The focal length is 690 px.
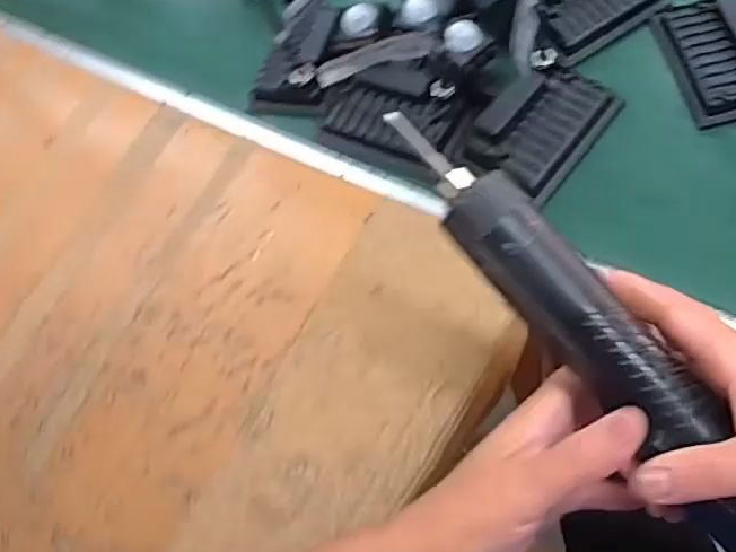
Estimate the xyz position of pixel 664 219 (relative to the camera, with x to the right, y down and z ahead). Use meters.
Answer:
(0.183, -0.030, 0.400)

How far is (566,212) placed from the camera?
42.0 cm

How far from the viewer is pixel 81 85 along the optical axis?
23.60 inches

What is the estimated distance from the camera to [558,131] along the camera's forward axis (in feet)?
1.433

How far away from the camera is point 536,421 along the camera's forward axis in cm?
26.0

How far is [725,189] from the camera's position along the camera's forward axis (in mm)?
396

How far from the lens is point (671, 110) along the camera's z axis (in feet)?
1.427

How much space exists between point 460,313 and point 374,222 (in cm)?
8.5

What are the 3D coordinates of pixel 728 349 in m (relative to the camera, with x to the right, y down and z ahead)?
(0.131, 0.032, 0.230)

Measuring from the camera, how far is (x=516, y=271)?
24.9 cm

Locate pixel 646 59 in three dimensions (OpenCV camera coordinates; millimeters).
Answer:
(203, -151, 456)

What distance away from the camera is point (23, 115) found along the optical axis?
0.608 metres

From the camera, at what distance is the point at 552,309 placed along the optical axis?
0.249 metres
